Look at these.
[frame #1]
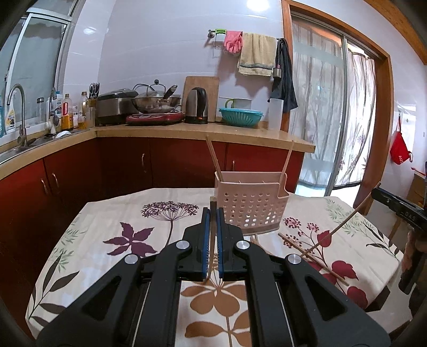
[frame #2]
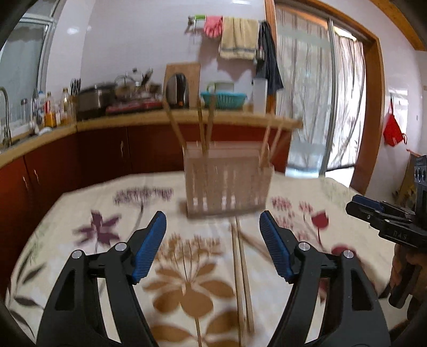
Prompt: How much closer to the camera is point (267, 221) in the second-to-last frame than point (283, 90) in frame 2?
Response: 34.1 inches.

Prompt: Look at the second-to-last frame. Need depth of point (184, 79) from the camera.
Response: ~43.2 inches.

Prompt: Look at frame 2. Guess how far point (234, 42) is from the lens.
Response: ~33.5 inches.

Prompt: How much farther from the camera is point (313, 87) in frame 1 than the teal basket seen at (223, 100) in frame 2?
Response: 13.4 inches.

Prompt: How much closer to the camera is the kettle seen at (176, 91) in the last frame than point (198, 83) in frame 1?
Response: 9.9 inches.

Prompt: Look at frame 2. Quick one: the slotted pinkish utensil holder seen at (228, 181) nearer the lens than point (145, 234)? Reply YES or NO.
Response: NO.

